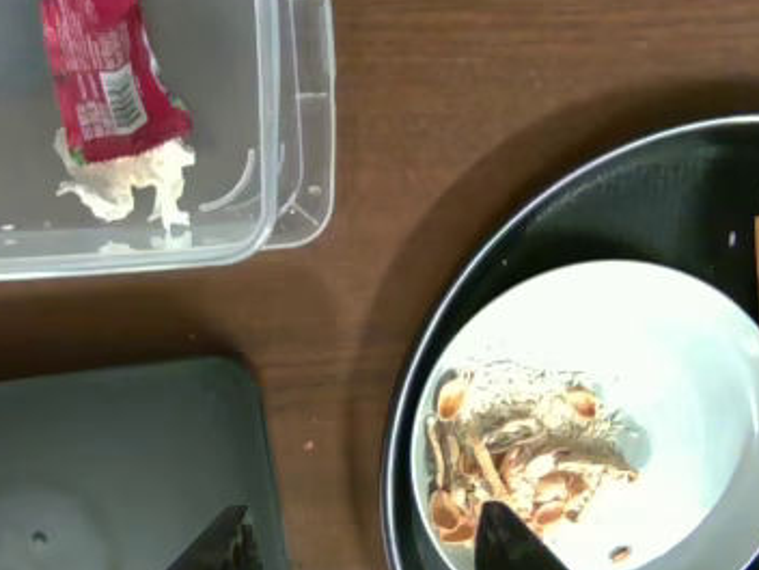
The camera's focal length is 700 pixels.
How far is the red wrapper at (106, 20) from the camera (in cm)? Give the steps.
Real size ≈ 4.3 cm
Edges: (46, 36), (140, 12)
Size in pixels = sqrt((140 - 46)^2 + (36 - 12)^2) = 97 px
Depth = focal length * real size / size in pixels = 700 * 4.3 / 97 = 31.0 cm
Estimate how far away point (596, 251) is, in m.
0.342
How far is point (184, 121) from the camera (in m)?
0.300
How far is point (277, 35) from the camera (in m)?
0.332
